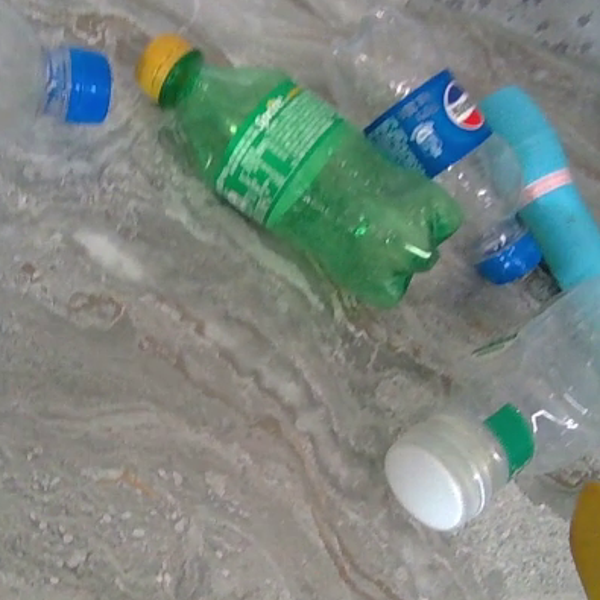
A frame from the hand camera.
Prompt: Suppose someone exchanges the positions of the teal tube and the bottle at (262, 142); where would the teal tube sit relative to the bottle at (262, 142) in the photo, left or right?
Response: left

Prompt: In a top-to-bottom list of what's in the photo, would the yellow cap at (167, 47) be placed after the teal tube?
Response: no

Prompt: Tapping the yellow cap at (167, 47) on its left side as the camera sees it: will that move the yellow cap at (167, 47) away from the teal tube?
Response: no

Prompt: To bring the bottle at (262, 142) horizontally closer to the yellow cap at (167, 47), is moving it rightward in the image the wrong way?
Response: yes

